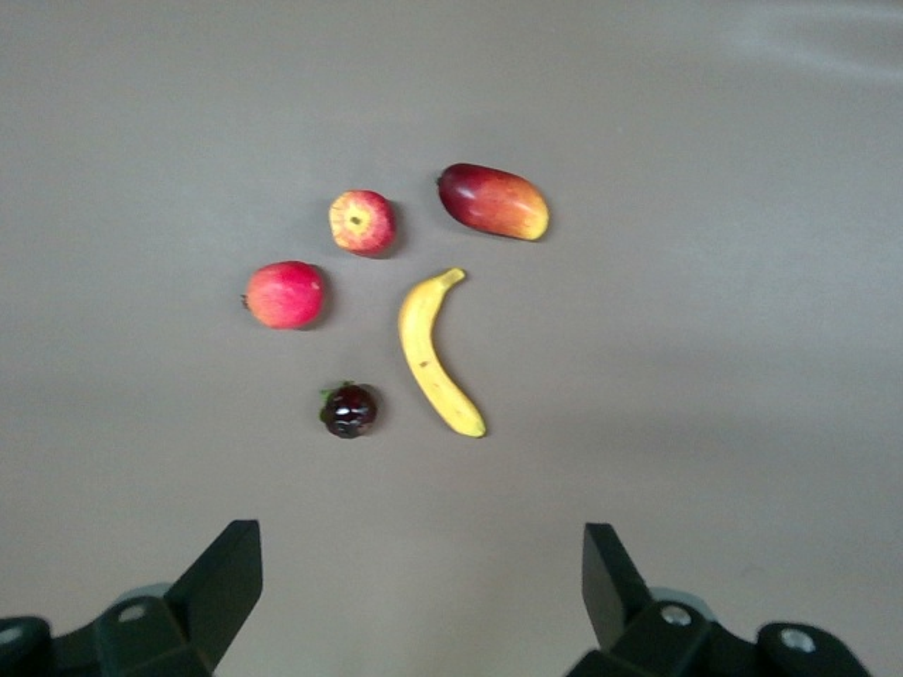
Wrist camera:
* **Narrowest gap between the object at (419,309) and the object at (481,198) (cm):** 4.7 centimetres
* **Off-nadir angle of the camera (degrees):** 7°
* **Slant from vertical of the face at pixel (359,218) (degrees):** 86°
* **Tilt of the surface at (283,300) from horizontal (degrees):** 17°
